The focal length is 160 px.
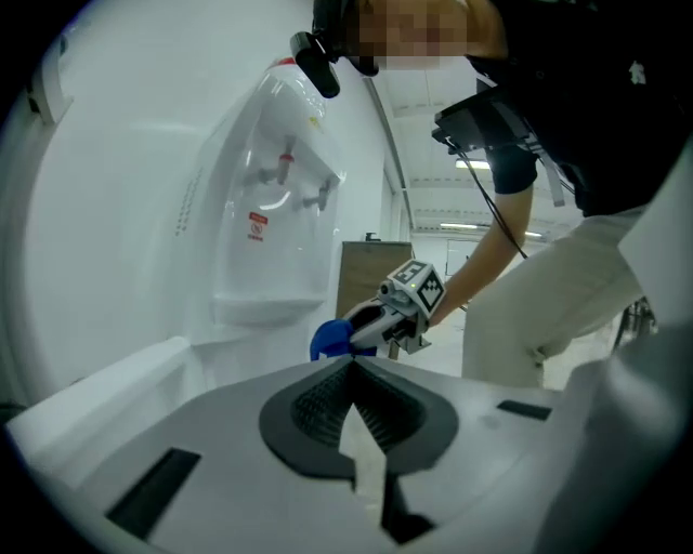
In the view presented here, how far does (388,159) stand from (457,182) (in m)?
1.73

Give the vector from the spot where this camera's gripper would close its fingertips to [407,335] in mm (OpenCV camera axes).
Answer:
(92, 46, 142)

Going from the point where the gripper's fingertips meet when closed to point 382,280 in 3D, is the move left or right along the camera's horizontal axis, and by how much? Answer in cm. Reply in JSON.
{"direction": "right", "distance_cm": 22.0}

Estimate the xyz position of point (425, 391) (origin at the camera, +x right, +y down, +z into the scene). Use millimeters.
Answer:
(35, 52, 61)

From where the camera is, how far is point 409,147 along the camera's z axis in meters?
2.39

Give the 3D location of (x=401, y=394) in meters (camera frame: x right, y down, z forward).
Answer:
(0.025, 0.054, 0.063)

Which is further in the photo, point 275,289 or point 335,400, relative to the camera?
point 275,289

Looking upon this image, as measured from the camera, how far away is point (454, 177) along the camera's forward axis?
2918mm

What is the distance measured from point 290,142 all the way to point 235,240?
20.4cm

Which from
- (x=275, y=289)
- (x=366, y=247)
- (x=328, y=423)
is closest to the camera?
(x=328, y=423)

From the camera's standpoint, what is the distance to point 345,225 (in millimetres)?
1210

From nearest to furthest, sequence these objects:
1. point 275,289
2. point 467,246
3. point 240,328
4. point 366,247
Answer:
point 240,328, point 275,289, point 366,247, point 467,246

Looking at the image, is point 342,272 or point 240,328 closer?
point 240,328

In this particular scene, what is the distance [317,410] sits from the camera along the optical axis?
2.62 inches

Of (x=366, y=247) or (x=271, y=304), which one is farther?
(x=366, y=247)

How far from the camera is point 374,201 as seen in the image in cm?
186.1

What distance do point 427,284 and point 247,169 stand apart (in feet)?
1.08

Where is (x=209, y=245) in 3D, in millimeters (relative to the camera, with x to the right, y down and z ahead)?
(-162, -37, 157)

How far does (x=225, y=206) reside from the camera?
7.01 inches

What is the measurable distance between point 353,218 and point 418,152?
248.8 centimetres

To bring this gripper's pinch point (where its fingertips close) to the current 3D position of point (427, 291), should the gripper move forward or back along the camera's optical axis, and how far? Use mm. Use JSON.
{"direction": "forward", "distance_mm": 128}

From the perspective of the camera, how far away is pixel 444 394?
2.21 inches

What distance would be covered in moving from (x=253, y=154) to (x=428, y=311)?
37.6cm

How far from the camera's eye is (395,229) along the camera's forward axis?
3.72m

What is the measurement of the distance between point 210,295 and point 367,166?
79.07 inches

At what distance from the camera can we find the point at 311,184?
0.34m

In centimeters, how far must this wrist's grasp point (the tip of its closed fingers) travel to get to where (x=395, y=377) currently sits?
3.8
